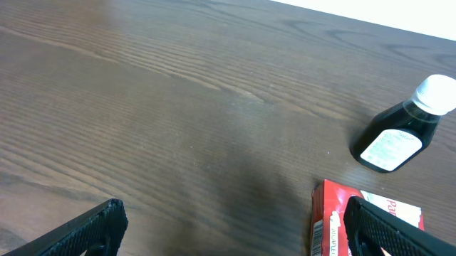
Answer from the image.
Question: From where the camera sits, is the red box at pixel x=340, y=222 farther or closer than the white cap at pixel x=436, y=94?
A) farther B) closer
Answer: B

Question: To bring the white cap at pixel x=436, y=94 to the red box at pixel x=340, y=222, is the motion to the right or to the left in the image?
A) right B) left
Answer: B

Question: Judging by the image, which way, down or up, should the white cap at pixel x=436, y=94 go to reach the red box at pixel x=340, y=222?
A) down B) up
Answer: A

